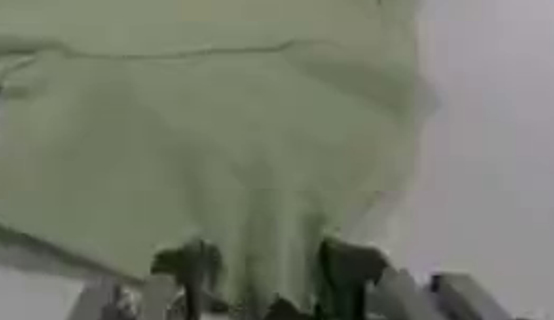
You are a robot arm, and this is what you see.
Query: What's the 3D distance pixel (354, 234) to pixel (290, 147)? [mm] No need to be exact.
Result: roughly 49 mm
Query: What's the range from the camera to pixel (111, 170)? [mm] No need to be exact.
Result: roughly 263 mm
Query: Tell which is farther away: pixel (502, 11) or pixel (125, 196).
Result: pixel (502, 11)
Query: I'd like the distance from the camera to pixel (523, 299). [mm] No need to be exact.
Result: roughly 230 mm
Query: Please tell me the depth of pixel (85, 7) as seen from the camera. [mm] No need to be exact.
Result: roughly 368 mm
